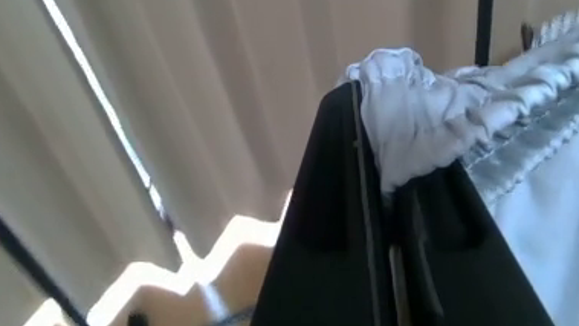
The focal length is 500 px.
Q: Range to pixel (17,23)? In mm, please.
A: ~750 mm
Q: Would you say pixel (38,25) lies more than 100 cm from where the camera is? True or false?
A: False
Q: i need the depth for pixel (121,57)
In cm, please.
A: ~84 cm
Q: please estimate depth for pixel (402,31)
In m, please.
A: ~1.00 m
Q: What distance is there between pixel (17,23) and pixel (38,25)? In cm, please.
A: ~3 cm
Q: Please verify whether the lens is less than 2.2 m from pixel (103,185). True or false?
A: True
